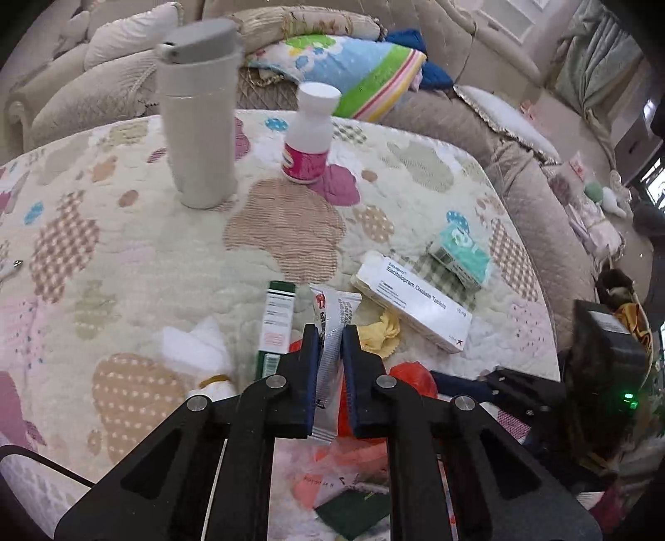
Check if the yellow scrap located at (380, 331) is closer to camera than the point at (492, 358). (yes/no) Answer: yes
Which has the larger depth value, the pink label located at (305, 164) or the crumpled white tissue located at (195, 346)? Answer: the pink label
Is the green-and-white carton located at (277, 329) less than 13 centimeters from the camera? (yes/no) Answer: no
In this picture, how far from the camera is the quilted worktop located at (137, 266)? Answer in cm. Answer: around 18.2 centimeters
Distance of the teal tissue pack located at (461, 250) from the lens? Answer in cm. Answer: around 24.6 centimeters
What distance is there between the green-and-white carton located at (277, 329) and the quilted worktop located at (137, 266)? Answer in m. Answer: around 0.142 meters
